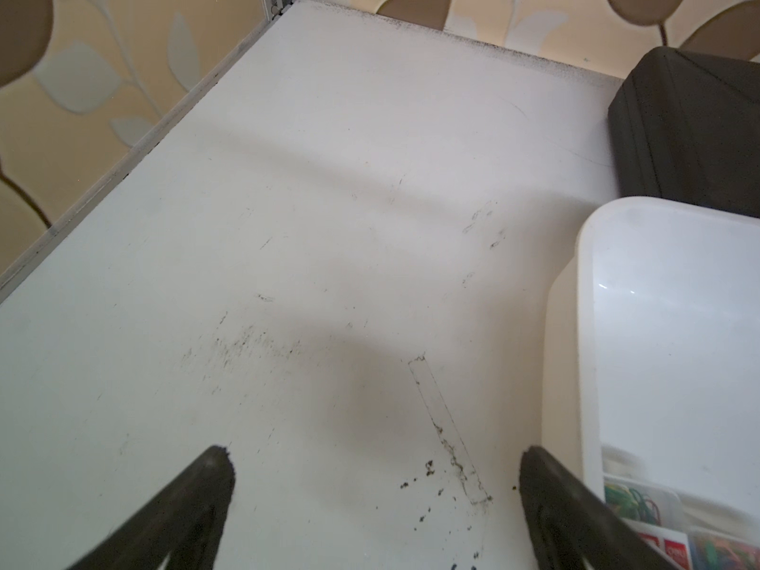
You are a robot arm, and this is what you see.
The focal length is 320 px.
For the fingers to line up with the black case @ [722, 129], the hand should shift 25.2 cm right.
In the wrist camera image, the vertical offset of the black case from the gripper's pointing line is 7.8 cm up.
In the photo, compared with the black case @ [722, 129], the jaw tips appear lower.
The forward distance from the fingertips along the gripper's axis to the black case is 19.2 cm.
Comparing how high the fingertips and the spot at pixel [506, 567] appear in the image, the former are higher.
